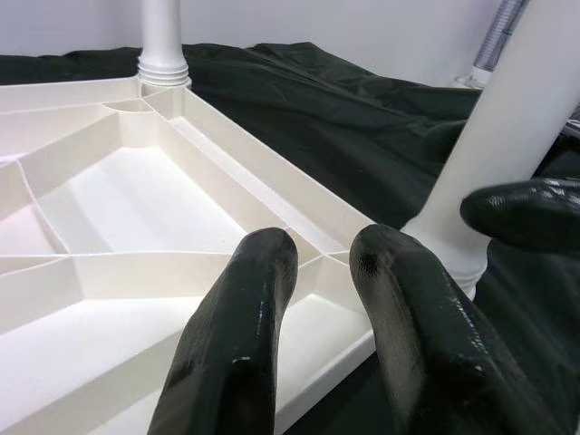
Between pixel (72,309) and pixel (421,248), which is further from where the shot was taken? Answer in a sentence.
When pixel (421,248) and pixel (72,309) are compared by camera distance, the farther is pixel (72,309).
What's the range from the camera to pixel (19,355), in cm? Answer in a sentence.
As far as I can tell, pixel (19,355) is 17.1 cm from the camera.
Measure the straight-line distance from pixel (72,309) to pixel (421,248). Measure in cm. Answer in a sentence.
The real-world distance between pixel (72,309) and pixel (421,248) is approximately 18.9 cm.
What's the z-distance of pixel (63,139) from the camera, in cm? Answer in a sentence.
The estimated depth of pixel (63,139) from the camera is 27.7 cm.
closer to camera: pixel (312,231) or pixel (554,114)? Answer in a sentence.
Comparing how far pixel (312,231) and pixel (554,114) are from the camera, the nearer is pixel (554,114).
